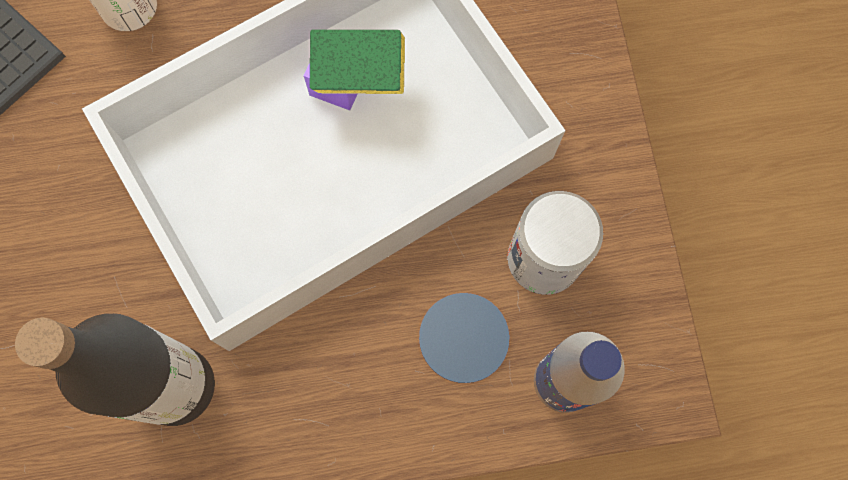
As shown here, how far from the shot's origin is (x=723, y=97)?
69.00 inches

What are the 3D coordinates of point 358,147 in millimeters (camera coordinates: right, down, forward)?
(-68, -96, 872)

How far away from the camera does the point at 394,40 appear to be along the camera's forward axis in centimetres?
79.5

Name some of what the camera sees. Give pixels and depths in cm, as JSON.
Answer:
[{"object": "bottle", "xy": [579, 372], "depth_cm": 66.7}]

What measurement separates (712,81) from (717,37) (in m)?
0.104

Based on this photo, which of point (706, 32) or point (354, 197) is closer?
point (354, 197)

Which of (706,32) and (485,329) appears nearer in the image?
(485,329)

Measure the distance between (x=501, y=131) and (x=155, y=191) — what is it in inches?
14.17

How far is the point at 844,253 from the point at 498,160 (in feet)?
3.820

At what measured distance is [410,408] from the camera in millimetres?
807

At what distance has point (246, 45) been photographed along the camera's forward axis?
846mm

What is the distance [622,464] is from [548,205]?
96.5cm

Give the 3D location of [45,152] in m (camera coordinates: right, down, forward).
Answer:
(-0.391, -0.090, 0.872)

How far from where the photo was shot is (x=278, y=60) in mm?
897

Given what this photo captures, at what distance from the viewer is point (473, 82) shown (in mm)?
892

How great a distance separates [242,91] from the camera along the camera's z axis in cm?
88.7

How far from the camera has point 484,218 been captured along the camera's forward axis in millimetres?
856
